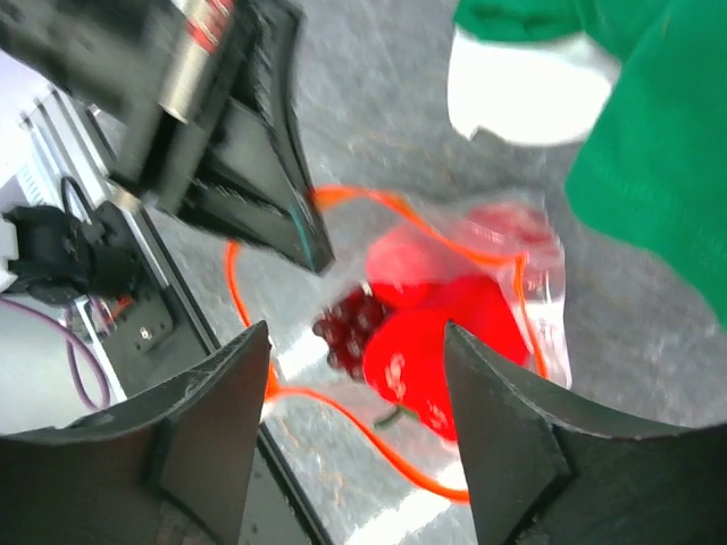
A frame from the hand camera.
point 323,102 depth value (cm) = 48.1
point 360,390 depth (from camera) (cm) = 42.7
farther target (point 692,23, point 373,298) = point 373,298
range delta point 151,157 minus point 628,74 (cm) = 6.4
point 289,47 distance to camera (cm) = 17.9
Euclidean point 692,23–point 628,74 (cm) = 2.1
